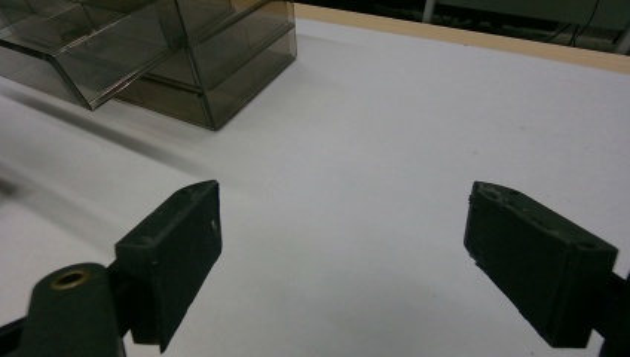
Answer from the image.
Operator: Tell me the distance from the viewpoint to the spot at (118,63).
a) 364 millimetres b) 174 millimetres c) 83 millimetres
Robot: b
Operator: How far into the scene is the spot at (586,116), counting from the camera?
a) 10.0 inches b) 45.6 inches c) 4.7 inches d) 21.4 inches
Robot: a
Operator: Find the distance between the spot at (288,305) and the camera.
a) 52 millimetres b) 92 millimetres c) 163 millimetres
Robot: c
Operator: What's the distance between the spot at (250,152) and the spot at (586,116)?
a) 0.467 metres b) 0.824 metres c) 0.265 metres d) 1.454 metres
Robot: c
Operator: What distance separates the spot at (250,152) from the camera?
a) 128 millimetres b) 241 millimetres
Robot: b
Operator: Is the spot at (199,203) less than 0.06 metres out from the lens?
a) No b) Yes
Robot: a
